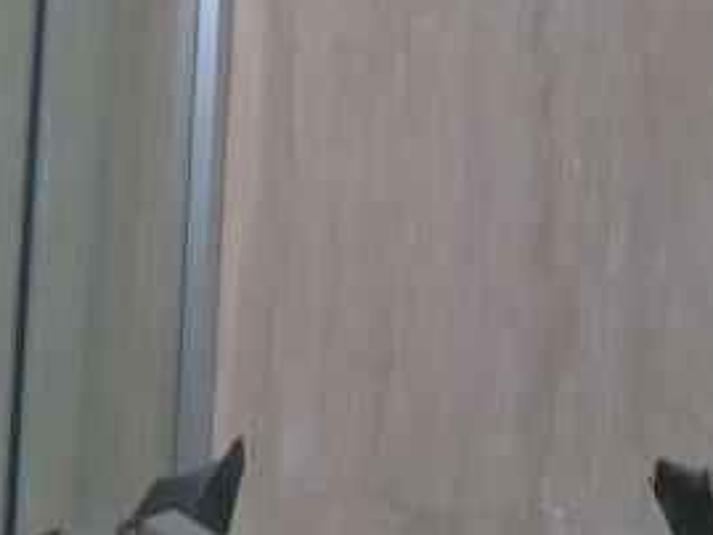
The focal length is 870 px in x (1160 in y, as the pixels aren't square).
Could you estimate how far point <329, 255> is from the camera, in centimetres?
90.6 centimetres

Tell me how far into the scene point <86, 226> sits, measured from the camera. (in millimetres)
667 millimetres

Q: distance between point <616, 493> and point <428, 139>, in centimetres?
33.8 centimetres

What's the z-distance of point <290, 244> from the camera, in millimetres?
908 millimetres

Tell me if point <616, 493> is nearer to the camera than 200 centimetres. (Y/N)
Y

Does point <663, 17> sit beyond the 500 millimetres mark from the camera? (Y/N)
Y

